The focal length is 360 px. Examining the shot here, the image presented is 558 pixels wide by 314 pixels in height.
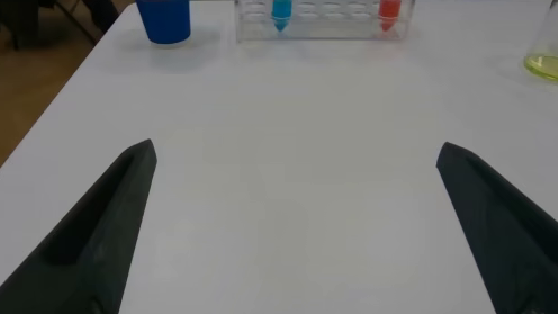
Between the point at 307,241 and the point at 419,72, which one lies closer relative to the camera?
the point at 307,241

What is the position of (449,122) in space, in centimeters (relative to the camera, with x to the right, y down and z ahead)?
(17.5, -3.6, 37.8)

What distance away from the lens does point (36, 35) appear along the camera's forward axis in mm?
1986

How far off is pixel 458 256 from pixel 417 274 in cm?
3.6

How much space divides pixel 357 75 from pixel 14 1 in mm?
2171

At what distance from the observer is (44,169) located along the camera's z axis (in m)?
0.316

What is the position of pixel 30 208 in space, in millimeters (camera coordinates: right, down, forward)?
(-200, 42, 284)

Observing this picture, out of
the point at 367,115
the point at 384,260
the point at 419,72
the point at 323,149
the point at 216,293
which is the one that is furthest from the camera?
the point at 419,72

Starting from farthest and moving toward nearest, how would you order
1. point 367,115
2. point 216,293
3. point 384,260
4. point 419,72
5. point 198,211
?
point 419,72, point 367,115, point 198,211, point 384,260, point 216,293

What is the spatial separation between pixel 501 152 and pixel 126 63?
1.424 ft

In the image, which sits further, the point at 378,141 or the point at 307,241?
the point at 378,141

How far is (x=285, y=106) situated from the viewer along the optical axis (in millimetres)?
394

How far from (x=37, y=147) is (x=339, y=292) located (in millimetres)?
304

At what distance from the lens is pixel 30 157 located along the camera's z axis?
0.329 m

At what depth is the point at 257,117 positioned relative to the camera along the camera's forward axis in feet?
1.239

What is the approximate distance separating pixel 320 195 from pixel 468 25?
16.96 inches

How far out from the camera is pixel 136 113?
38.1 centimetres

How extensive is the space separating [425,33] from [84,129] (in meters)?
0.472

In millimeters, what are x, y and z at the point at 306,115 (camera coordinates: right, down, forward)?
(29, -43, 383)

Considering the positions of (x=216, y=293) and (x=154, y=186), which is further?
(x=154, y=186)

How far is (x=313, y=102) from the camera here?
39.9cm

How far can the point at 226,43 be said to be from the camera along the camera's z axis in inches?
19.92

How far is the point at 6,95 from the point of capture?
1.709m
